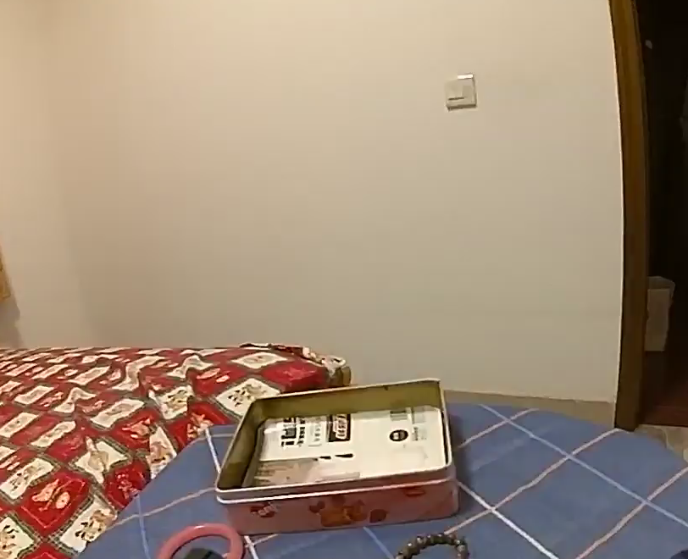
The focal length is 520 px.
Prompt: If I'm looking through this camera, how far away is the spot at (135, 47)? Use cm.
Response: 188.5 centimetres

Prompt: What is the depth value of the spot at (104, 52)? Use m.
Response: 1.968 metres

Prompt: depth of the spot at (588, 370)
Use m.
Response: 1.427 metres

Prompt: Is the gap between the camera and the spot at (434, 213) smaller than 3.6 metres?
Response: Yes

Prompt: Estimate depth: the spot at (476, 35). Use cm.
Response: 133.7 centimetres

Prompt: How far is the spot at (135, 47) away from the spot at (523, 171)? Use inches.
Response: 63.3 inches

